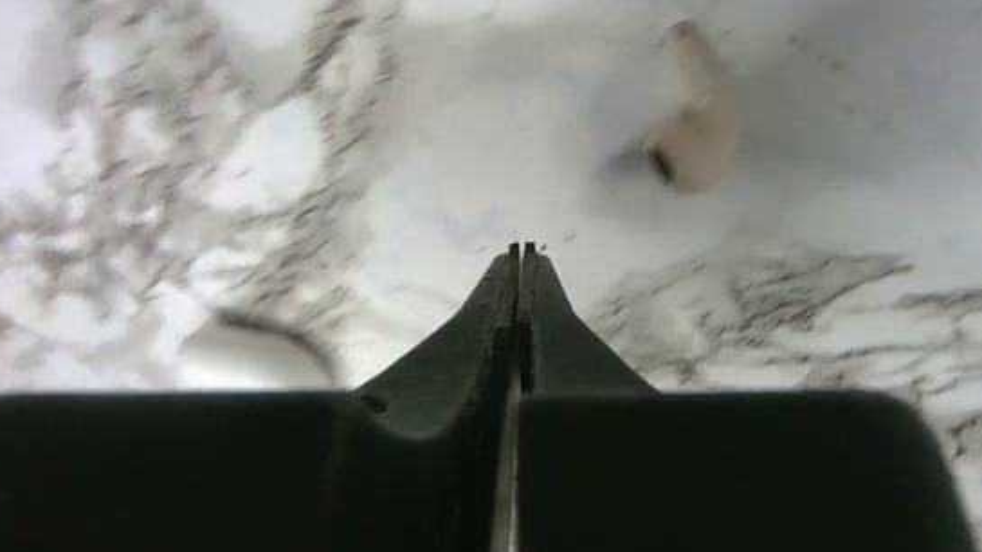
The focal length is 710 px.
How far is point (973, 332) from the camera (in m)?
0.143
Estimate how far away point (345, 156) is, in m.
0.191
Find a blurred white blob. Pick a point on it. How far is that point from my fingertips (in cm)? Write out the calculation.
Where the fingertips would meet: at (523, 269), depth ≈ 14.9 cm
Blurred white blob: at (251, 352), depth ≈ 25.4 cm
Forward = object depth − fingertip depth = 25.4 − 14.9 = 10.5 cm
Right of the fingertips ≈ -10.3 cm
Down from the fingertips ≈ 4.4 cm
Distance = √(forward² + right² + down²) = √(10.5² + (-10.3)² + 4.4²) = 15.4 cm
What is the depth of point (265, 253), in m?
0.238
